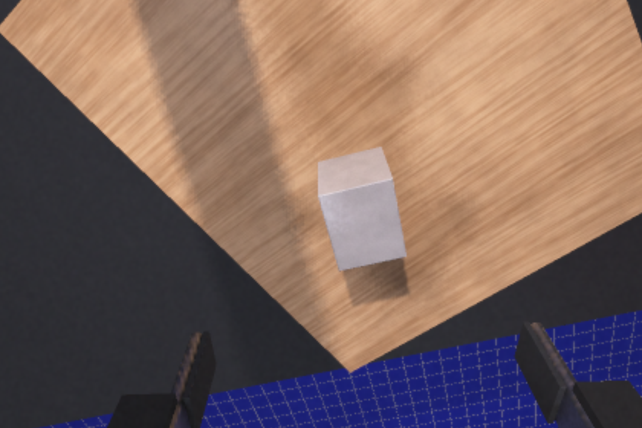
Q: Is pixel column 6, row 179 sitting left or right of the fingertips?
A: left
Q: Is pixel column 603, row 84 sitting left or right of the fingertips?
A: right
Q: Is pixel column 288, row 141 sitting left or right of the fingertips?
A: left
Q: How far to go forward till I'm level with the box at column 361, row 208 in cm? Number only.
A: 18.3
